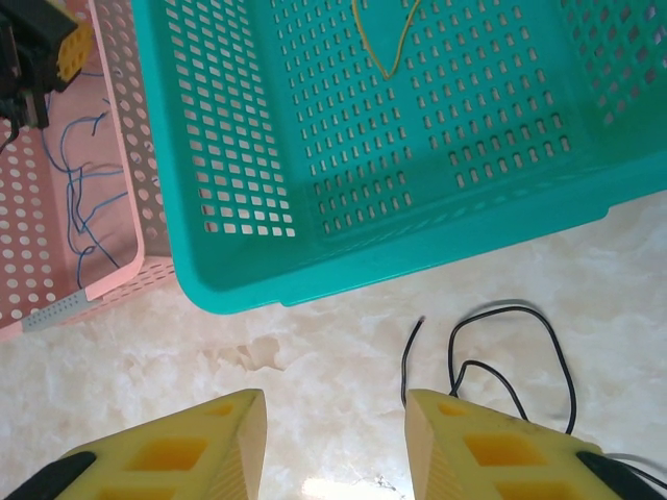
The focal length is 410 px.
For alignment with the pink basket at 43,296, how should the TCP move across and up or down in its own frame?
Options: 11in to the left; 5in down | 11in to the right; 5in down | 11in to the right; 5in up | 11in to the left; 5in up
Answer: 11in to the left; 5in down
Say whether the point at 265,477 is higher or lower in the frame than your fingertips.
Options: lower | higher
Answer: lower
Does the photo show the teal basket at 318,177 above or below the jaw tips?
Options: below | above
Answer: above
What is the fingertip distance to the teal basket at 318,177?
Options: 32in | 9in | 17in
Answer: 9in
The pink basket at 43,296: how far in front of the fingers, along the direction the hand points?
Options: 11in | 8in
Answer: 11in
